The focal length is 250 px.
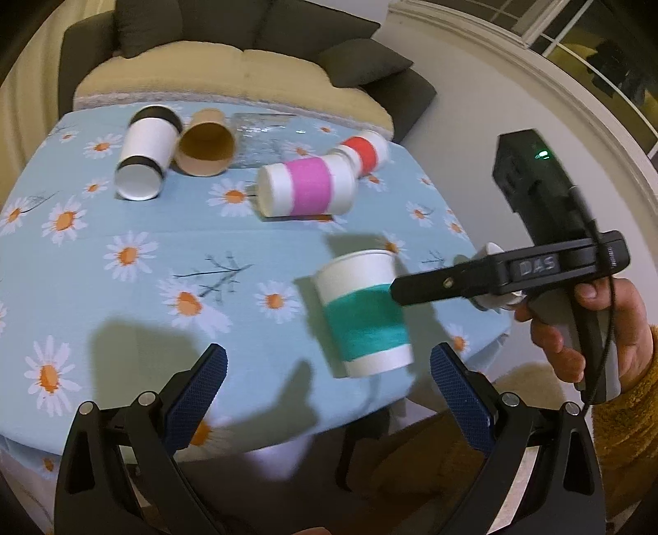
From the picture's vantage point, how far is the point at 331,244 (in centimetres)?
28.3

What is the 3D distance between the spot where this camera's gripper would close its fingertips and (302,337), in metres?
0.086

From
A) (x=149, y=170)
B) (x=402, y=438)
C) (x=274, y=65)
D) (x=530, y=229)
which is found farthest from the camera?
(x=274, y=65)

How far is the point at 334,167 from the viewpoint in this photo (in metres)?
0.249

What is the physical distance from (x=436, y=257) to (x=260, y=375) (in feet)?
1.019

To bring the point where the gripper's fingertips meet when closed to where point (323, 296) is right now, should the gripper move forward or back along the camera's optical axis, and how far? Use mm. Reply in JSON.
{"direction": "forward", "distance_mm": 76}

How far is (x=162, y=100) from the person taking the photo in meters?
0.465

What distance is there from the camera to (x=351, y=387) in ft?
0.673

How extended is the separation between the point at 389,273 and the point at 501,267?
0.100 meters

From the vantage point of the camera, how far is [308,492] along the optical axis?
44.1 cm

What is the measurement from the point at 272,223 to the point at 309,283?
7.7 cm

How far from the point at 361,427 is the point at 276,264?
20.83 inches

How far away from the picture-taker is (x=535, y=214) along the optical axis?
133 mm

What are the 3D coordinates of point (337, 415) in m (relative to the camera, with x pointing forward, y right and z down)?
(0.190, 0.005, 0.117)

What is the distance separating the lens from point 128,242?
0.175 m

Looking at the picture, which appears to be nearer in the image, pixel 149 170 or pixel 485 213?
pixel 149 170

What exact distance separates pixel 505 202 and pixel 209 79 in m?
0.952

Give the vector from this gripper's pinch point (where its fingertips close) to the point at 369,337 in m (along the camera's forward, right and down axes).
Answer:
(0.048, 0.028, 0.010)

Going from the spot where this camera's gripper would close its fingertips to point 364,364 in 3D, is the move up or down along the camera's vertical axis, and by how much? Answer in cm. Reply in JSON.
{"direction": "down", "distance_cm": 3.0}

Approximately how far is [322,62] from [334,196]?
1.007 meters

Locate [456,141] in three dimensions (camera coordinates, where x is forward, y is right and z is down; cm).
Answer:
(73.0, 44.5, -47.5)

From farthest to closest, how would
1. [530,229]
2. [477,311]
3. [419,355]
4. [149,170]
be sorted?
[477,311]
[419,355]
[149,170]
[530,229]

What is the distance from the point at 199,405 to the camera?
0.262 feet

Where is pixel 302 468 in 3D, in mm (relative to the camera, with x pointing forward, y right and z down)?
(472, -67, 458)

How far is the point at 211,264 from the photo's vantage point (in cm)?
20.7

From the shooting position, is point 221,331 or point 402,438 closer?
point 221,331
